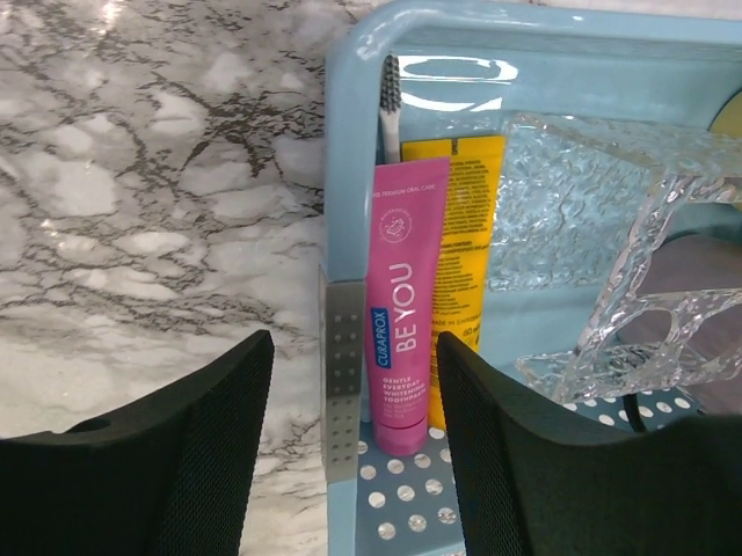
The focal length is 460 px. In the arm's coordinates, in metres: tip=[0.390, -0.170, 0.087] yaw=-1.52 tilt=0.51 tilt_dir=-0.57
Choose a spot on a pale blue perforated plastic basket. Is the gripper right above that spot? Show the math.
Pale blue perforated plastic basket: pixel (482, 60)
Spot straight below the gripper: (354, 341)
Gap right in the image ~ 0.072 m
Gap up in the image ~ 0.082 m
Image right, in the arm's axes = (cos(yaw), sin(yaw)) = (cos(-1.52), sin(-1.52)) = (0.051, -0.999)
Image up, in the arm's axes = (-sin(yaw), cos(yaw)) = (0.999, 0.051)
Move = gap right * image right + gap up * image up = 0.072 * (0.051, -0.999) + 0.082 * (0.999, 0.051) = (0.086, -0.068) m
New position = tip + move = (0.390, -0.170) + (0.086, -0.068) = (0.476, -0.238) m
Distance to move = sqrt(0.086**2 + (-0.068)**2) = 0.110 m
Lined up (within 0.02 m)? 0.110 >= 0.02, so no
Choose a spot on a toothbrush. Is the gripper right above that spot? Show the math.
Toothbrush: pixel (390, 104)
Spot straight below the gripper: (354, 341)
Gap right in the image ~ 0.029 m
Gap up in the image ~ 0.068 m
Image right, in the arm's axes = (cos(yaw), sin(yaw)) = (cos(-1.52), sin(-1.52)) = (0.051, -0.999)
Image up, in the arm's axes = (-sin(yaw), cos(yaw)) = (0.999, 0.051)
Move = gap right * image right + gap up * image up = 0.029 * (0.051, -0.999) + 0.068 * (0.999, 0.051) = (0.069, -0.026) m
New position = tip + move = (0.390, -0.170) + (0.069, -0.026) = (0.459, -0.196) m
Distance to move = sqrt(0.069**2 + (-0.026)**2) = 0.074 m
Lined up (within 0.02 m)? 0.074 >= 0.02, so no
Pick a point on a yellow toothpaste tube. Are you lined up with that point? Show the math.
Yellow toothpaste tube: pixel (475, 155)
Spot straight below the gripper: (354, 341)
Gap right in the image ~ 0.071 m
Gap up in the image ~ 0.044 m
Image right, in the arm's axes = (cos(yaw), sin(yaw)) = (cos(-1.52), sin(-1.52)) = (0.051, -0.999)
Image up, in the arm's axes = (-sin(yaw), cos(yaw)) = (0.999, 0.051)
Move = gap right * image right + gap up * image up = 0.071 * (0.051, -0.999) + 0.044 * (0.999, 0.051) = (0.048, -0.069) m
New position = tip + move = (0.390, -0.170) + (0.048, -0.069) = (0.438, -0.239) m
Distance to move = sqrt(0.048**2 + (-0.069)**2) = 0.084 m
Lined up (within 0.02 m)? 0.084 >= 0.02, so no
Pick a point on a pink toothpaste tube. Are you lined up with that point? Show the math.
Pink toothpaste tube: pixel (408, 209)
Spot straight below the gripper: (354, 341)
Gap right in the image ~ 0.034 m
Gap up in the image ~ 0.029 m
Image right, in the arm's axes = (cos(yaw), sin(yaw)) = (cos(-1.52), sin(-1.52)) = (0.051, -0.999)
Image up, in the arm's axes = (-sin(yaw), cos(yaw)) = (0.999, 0.051)
Move = gap right * image right + gap up * image up = 0.034 * (0.051, -0.999) + 0.029 * (0.999, 0.051) = (0.031, -0.032) m
New position = tip + move = (0.390, -0.170) + (0.031, -0.032) = (0.421, -0.202) m
Distance to move = sqrt(0.031**2 + (-0.032)**2) = 0.045 m
Lined up (within 0.02 m)? 0.045 >= 0.02, so no
